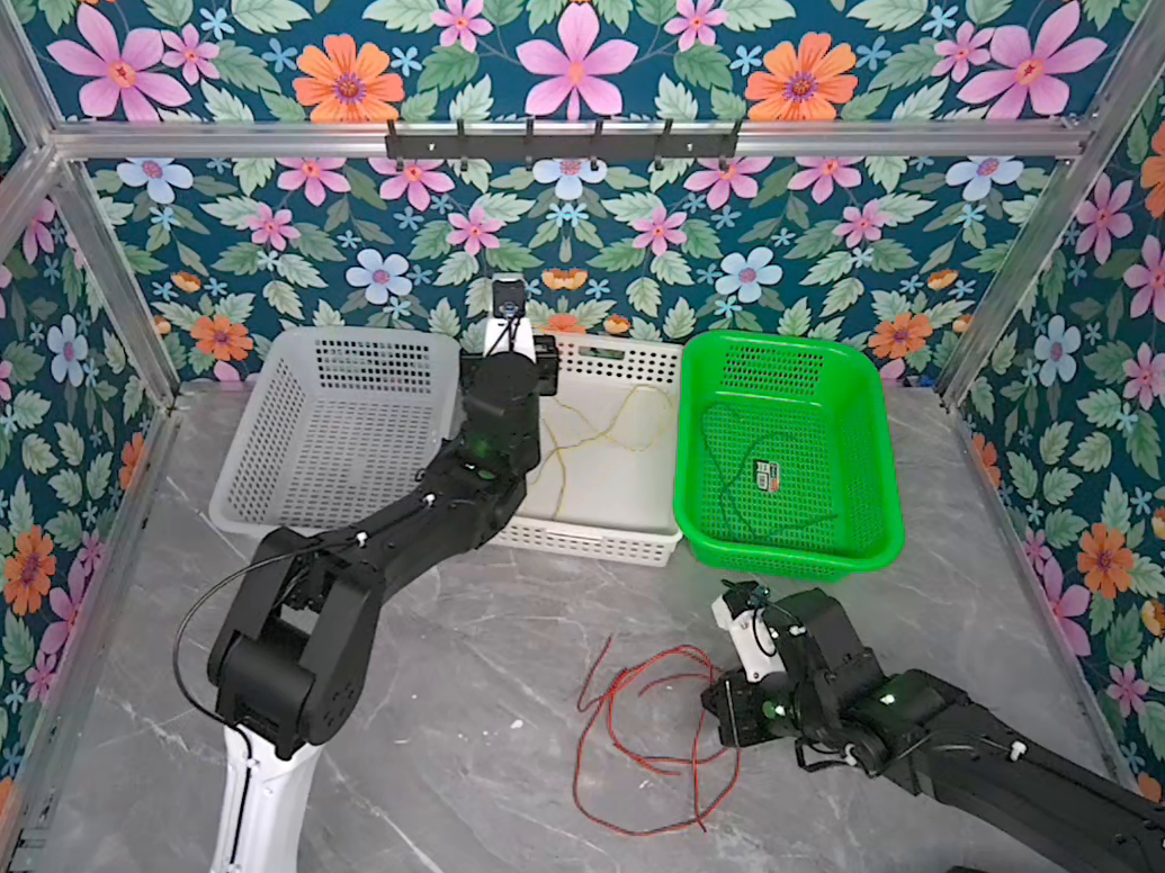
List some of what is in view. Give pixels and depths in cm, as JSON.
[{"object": "green cable", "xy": [727, 489], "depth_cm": 109.4}, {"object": "black hook bar", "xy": [462, 144], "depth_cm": 93.4}]
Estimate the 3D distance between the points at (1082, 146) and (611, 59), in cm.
54.8
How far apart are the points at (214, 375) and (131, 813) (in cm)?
64.2
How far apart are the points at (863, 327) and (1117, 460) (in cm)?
35.9
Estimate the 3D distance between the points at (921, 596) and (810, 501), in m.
0.176
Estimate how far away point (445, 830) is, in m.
0.837
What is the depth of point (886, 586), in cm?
101.5
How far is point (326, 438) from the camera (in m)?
1.150
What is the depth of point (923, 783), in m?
0.587
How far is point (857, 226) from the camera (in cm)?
105.7
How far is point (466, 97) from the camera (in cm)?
92.1
